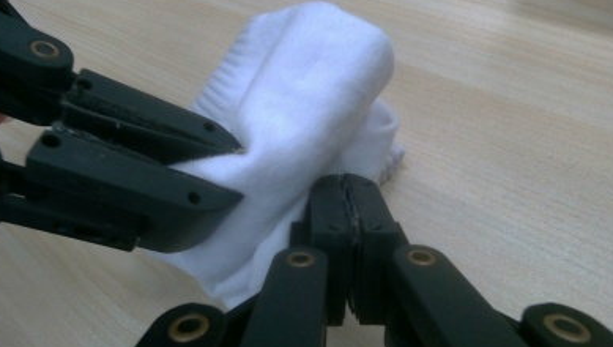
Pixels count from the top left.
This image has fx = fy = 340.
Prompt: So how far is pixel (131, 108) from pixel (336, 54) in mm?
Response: About 47 millimeters.

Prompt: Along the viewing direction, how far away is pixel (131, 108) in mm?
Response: About 73 millimeters.

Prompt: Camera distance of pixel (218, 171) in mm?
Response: About 77 millimeters.

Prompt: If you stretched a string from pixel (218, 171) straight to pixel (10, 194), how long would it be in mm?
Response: About 36 millimeters.

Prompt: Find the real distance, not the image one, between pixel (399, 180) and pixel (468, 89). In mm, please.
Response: About 45 millimeters.

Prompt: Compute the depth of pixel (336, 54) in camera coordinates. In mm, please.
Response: About 80 millimeters.

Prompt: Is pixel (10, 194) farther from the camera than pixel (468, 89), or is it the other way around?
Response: Pixel (468, 89).

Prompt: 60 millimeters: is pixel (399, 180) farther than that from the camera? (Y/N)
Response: Y.

